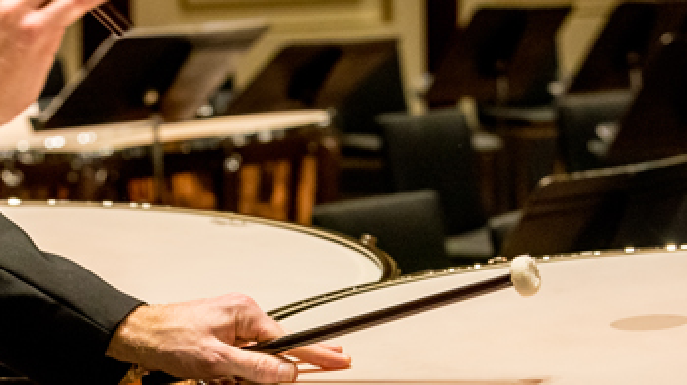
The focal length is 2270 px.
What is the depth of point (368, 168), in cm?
508.7
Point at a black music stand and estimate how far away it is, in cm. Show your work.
Location: (152, 74)
Endpoints: (34, 121), (265, 30)
Apparent span = sqrt((265 - 34)^2 + (121 - 30)^2) = 248 px
Physical span ≈ 42.0 cm
Distance from the camera = focal length * physical span / apparent span = 2270 * 42.0 / 248 = 384.4 cm
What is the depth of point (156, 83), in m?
3.871
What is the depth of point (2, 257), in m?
1.956
